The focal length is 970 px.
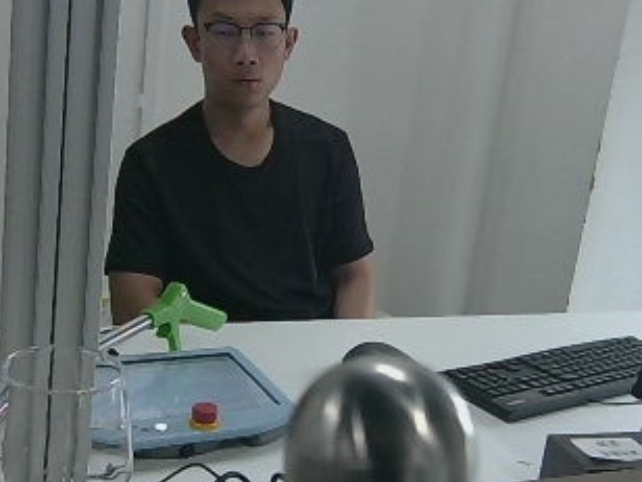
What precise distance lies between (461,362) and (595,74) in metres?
1.181

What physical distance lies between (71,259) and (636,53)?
78.50 inches

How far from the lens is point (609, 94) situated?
91.90 inches

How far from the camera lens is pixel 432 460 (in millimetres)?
105

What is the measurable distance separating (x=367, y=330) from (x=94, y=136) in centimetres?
98.5

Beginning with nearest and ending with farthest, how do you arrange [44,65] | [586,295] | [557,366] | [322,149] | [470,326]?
[44,65] < [557,366] < [470,326] < [322,149] < [586,295]

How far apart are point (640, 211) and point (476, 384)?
1353 mm

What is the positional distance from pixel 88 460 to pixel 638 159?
217.4 centimetres

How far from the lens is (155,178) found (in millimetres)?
1621

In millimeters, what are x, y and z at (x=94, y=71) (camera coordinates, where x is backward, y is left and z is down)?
(-591, 137, -103)

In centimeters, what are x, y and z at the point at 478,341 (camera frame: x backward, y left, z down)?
(-154.7, -25.1, 16.0)

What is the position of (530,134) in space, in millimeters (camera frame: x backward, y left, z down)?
(-2562, -550, -279)

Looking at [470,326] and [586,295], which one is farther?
[586,295]

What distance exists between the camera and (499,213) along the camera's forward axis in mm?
2674

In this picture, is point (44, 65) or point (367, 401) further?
point (44, 65)

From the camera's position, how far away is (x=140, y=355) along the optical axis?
1236 millimetres

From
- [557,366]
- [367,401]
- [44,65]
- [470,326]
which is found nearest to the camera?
[367,401]

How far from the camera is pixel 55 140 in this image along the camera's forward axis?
594mm

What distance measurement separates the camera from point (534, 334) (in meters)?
1.615

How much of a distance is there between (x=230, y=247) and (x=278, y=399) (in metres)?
0.534

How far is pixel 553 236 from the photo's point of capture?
8.243ft

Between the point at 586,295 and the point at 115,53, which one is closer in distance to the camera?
the point at 115,53

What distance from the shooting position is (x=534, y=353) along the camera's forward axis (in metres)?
1.474
